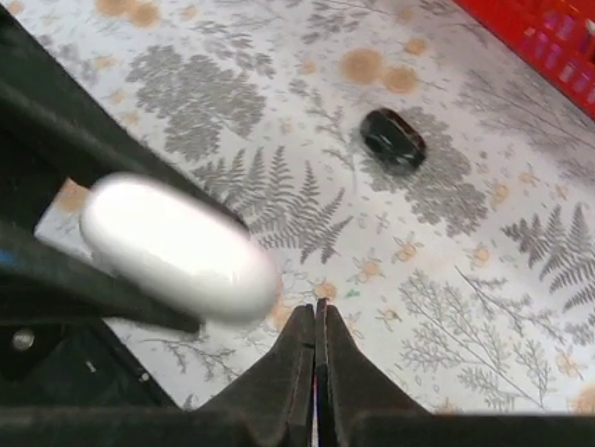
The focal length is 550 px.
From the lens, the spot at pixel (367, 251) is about 47.1 centimeters away.
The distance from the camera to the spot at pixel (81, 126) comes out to 14.4 centimeters.
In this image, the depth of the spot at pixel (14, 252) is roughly 13.3 centimeters.
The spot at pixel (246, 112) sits 53.2 centimeters from the camera.
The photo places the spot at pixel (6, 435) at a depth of 3.4 centimeters.
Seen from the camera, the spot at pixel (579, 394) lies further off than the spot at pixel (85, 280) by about 27.0 centimeters.
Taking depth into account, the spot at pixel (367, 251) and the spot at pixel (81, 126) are 35.0 centimeters apart.
